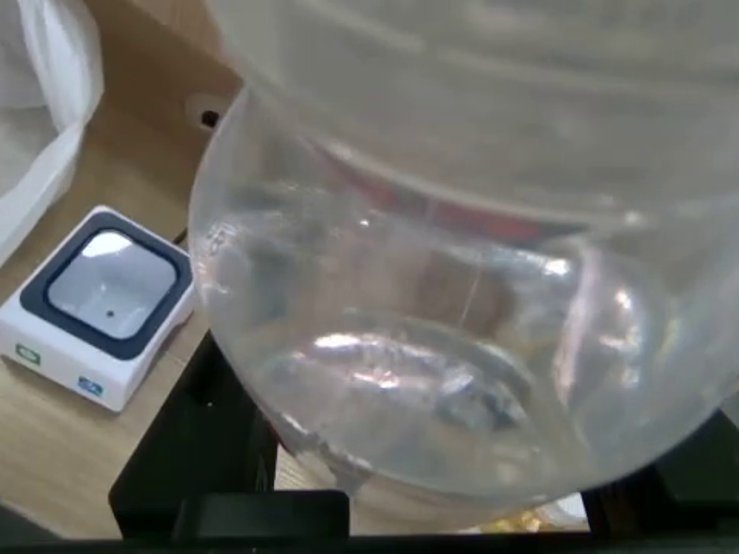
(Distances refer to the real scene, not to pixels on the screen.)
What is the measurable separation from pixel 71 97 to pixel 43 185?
0.266ft

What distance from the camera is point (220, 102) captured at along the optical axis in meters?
0.573

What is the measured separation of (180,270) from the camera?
0.355m

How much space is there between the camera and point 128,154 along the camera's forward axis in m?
0.474

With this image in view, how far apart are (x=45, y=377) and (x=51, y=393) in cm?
1.2

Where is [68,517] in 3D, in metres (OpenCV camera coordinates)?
(-0.193, 0.154, 0.315)

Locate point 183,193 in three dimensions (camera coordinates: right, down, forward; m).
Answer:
(-0.180, -0.081, 0.481)

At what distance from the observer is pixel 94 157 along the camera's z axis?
0.456m

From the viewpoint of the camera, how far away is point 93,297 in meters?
0.323

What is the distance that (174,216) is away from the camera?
46.1cm

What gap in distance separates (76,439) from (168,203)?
22.0 centimetres

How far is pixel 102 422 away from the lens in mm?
350

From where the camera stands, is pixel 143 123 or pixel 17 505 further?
pixel 143 123

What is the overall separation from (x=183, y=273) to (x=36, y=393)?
13.0 centimetres

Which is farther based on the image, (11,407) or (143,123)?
(143,123)

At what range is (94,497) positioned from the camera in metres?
0.328

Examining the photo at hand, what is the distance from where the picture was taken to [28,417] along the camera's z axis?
1.090 feet

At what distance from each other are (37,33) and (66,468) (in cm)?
32.7

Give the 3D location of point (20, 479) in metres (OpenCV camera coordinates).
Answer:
(-0.223, 0.130, 0.315)

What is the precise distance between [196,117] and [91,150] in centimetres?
12.1

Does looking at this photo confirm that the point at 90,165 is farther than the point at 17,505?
Yes
